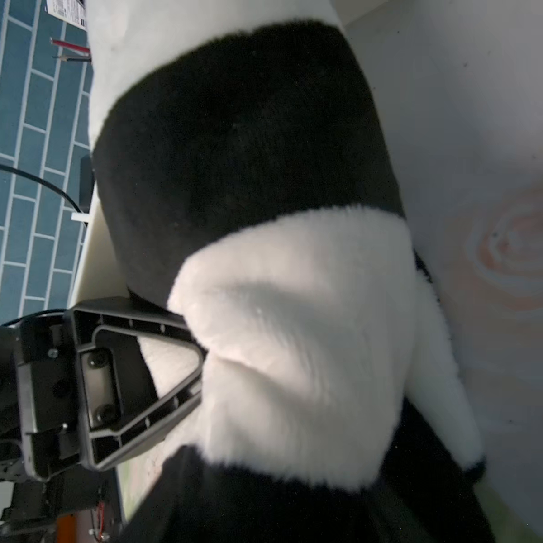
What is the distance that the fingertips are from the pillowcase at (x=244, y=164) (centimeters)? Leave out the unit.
7.9

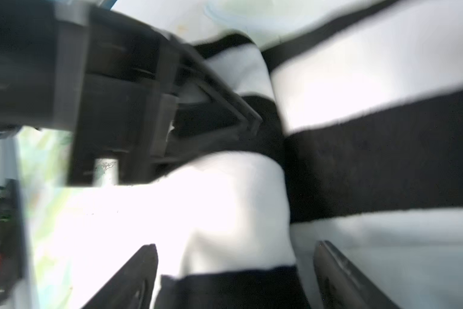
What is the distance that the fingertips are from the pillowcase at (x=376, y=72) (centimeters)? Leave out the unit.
14.7

